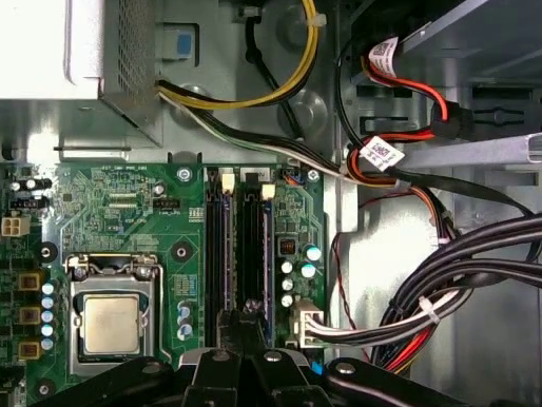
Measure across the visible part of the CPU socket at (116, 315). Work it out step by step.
True size ≈ 4.8 cm
Edges: (70, 315), (159, 315)
Size in the image = 159 - 70 = 89 px
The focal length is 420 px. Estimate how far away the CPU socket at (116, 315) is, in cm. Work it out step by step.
Distance = focal length · true size / size in the image = 420 · 4.8 / 89 = 22.7 cm
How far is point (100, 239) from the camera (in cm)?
23.3
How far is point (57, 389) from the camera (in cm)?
22.8
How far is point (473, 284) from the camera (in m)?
0.18
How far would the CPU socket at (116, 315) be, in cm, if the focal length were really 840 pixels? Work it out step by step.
Distance = focal length · true size / size in the image = 840 · 4.8 / 89 = 45.3 cm
